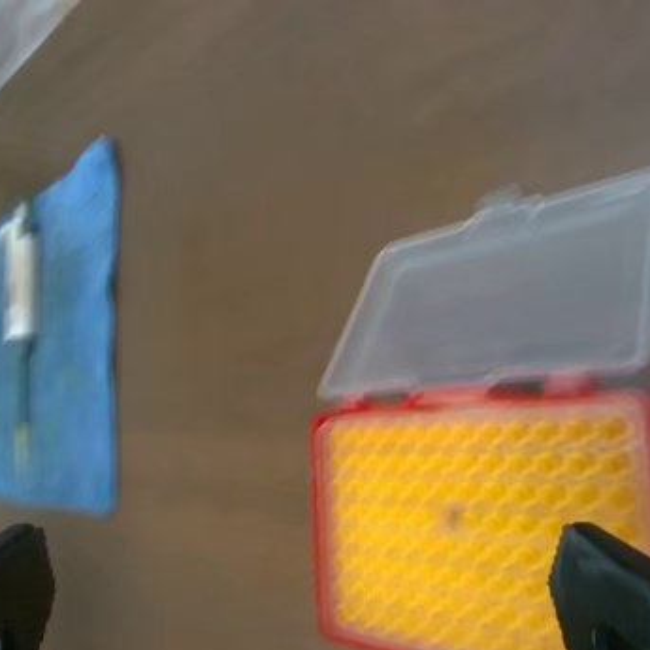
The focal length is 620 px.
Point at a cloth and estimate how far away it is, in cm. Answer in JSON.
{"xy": [59, 477], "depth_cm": 53.9}
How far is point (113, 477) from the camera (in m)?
0.472
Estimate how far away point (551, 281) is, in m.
0.242
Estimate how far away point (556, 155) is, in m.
0.245
